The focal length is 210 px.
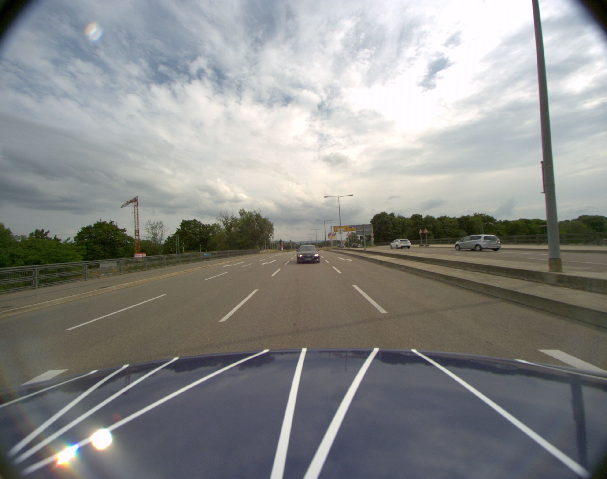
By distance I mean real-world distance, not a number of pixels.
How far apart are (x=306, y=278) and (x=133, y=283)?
28.5ft

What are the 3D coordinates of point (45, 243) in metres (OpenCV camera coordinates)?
(-57.16, 0.26, 46.91)

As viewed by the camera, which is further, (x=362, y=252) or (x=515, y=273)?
(x=362, y=252)

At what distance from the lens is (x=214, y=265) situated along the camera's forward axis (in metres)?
19.1

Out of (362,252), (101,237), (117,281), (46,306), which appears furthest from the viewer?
(101,237)

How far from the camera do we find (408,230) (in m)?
76.9

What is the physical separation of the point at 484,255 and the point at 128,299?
20538 millimetres

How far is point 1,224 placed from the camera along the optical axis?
4263 cm

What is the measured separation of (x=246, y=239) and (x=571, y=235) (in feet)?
153

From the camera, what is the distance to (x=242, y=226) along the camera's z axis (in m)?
53.8

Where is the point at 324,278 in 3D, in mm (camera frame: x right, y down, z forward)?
(938, 1739, 10220)

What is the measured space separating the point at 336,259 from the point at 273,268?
819 cm

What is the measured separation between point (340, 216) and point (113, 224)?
2543 inches

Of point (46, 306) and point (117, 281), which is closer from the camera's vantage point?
point (46, 306)

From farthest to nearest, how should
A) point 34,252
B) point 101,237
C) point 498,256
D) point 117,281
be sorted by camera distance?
1. point 101,237
2. point 34,252
3. point 498,256
4. point 117,281

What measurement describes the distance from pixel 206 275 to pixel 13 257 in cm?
5519

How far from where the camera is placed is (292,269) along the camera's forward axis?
13384 millimetres

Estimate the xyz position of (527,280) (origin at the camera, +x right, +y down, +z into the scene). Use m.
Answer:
(6.30, 1.08, 6.04)

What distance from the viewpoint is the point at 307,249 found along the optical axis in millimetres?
19163

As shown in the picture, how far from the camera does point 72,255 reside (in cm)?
4398

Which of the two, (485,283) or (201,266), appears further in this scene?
(201,266)

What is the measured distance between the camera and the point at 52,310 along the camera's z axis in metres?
6.81

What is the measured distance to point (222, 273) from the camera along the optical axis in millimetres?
13730
